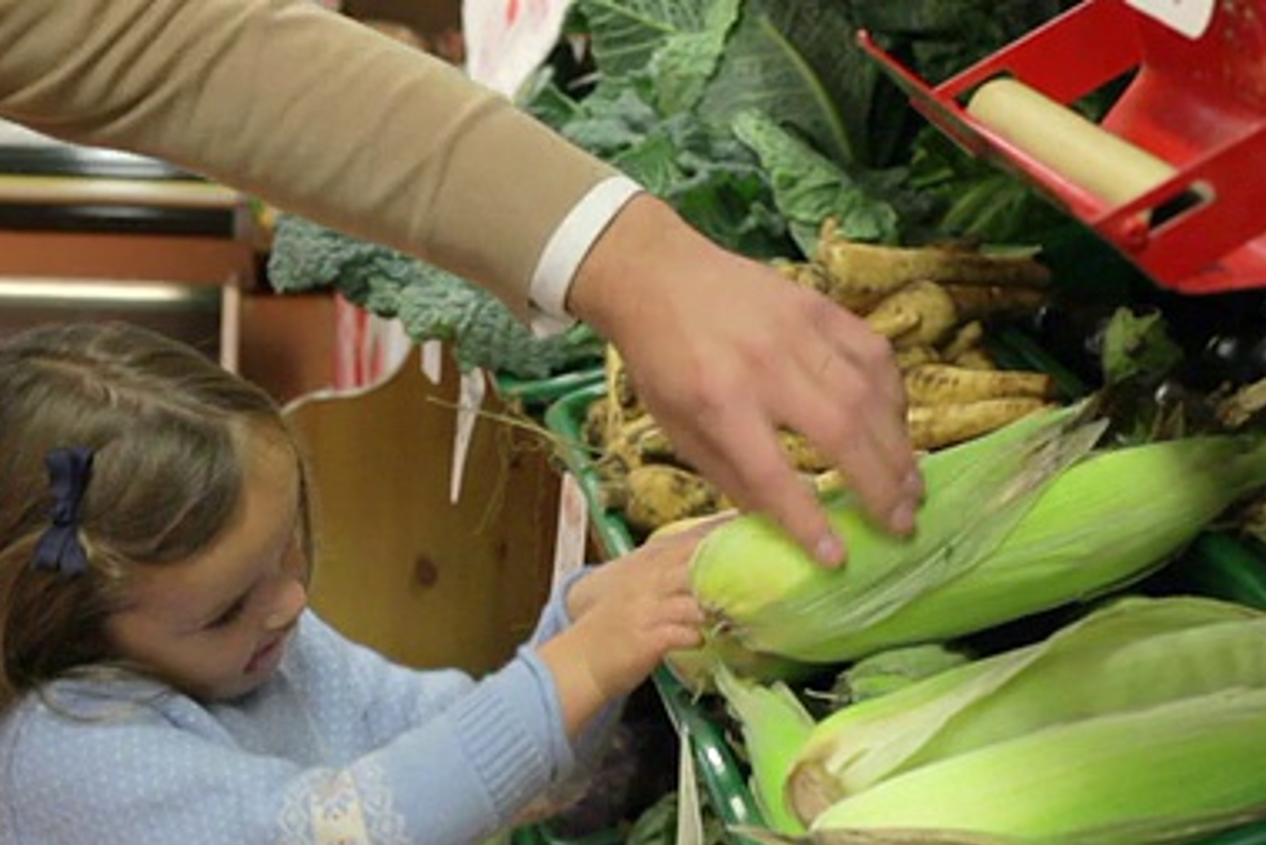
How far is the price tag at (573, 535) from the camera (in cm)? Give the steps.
Endpoints: (570, 472), (558, 584)
True size ≈ 10.8 cm
Size in pixels = √((570 - 558)² + (584 - 472)²) = 113 px
Focal length ≈ 2500 px
Distance = focal length × true size / size in pixels = 2500 × 10.8 / 113 = 238.9 cm
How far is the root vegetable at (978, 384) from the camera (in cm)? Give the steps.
Endpoints: (904, 384), (1051, 384)
True size ≈ 10.9 cm
Size in pixels = 1051 - 904 = 147 px
Distance = focal length × true size / size in pixels = 2500 × 10.9 / 147 = 185.4 cm
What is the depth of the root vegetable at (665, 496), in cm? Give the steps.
Endpoints: (622, 499), (719, 499)
True size ≈ 7.4 cm
Size in pixels = 719 - 622 = 97 px
Distance = focal length × true size / size in pixels = 2500 × 7.4 / 97 = 190.7 cm
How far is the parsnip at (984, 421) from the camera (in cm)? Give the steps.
Endpoints: (909, 424), (1049, 405)
True size ≈ 10.2 cm
Size in pixels = √((1049 - 909)² + (424 - 405)²) = 141 px
Distance = focal length × true size / size in pixels = 2500 × 10.2 / 141 = 180.9 cm
